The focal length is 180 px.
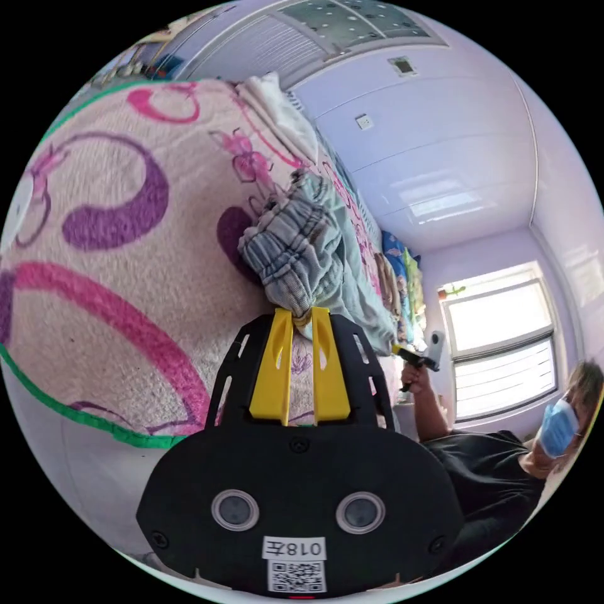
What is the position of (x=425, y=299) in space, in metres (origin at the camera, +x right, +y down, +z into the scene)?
(1.794, -0.106, 2.261)

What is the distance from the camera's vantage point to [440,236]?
2152 mm

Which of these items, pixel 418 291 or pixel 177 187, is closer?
pixel 177 187

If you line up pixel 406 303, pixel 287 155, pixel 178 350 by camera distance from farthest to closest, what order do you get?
pixel 406 303
pixel 287 155
pixel 178 350

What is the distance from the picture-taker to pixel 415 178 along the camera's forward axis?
1.53 meters

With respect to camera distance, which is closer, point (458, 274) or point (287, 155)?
point (287, 155)

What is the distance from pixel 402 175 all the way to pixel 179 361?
248.3 cm

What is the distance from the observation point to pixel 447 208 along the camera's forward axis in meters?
1.73

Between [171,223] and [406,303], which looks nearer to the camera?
[171,223]

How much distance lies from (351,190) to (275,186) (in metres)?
1.27

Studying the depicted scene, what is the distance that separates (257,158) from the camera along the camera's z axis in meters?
0.31

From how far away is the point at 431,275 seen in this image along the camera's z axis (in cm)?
232.6

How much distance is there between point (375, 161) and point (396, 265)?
1.24 m

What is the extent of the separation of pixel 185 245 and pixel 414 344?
2.06m

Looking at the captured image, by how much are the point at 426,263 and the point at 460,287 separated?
68.0cm

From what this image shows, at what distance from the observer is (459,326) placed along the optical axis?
1.90 metres

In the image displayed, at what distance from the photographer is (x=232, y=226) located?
225 millimetres

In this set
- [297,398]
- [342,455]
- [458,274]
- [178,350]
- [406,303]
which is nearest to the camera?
[342,455]

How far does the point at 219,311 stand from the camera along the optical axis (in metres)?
0.19

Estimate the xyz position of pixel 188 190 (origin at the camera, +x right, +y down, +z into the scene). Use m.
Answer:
(-0.149, -0.148, 0.168)

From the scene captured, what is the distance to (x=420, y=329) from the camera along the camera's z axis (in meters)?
1.85

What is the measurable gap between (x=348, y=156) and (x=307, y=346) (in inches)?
83.94

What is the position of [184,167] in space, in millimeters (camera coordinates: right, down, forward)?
(-164, -189, 160)
